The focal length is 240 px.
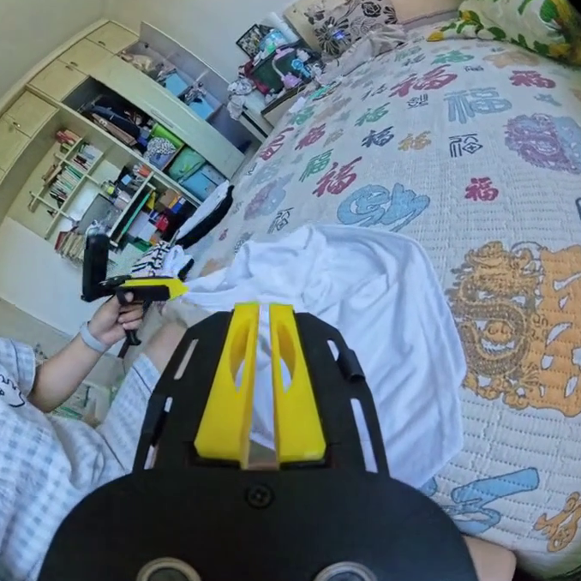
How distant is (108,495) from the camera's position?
0.107 feet

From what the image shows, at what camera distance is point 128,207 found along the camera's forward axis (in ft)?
9.003

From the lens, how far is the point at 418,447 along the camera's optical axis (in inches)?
8.78

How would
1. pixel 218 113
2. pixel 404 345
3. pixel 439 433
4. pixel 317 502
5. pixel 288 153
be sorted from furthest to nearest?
pixel 218 113 → pixel 288 153 → pixel 404 345 → pixel 439 433 → pixel 317 502

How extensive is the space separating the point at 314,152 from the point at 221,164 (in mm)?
3084

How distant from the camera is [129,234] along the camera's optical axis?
2.975 metres

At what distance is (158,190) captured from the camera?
119.99 inches

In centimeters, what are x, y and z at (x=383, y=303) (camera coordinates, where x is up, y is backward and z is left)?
(-1.8, -35.2, -14.1)

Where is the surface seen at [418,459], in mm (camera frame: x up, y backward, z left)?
(-190, -214, -155)

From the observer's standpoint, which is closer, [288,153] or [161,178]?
[288,153]

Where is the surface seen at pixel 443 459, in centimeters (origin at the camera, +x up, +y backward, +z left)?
(-18.2, -19.8, -17.9)

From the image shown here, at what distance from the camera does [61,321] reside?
256.9 cm

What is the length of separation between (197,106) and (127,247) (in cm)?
239.0

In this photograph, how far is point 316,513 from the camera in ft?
0.125

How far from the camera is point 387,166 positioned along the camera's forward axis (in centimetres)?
50.5

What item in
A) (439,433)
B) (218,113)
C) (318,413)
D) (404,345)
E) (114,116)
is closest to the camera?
(318,413)

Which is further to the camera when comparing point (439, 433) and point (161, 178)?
point (161, 178)

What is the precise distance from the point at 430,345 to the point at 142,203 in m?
3.691

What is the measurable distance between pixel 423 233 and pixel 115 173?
419.3 cm

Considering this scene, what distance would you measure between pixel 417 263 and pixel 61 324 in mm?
4310

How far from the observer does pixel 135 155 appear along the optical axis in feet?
8.578

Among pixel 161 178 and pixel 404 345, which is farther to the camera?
pixel 161 178

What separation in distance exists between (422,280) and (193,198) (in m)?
3.588
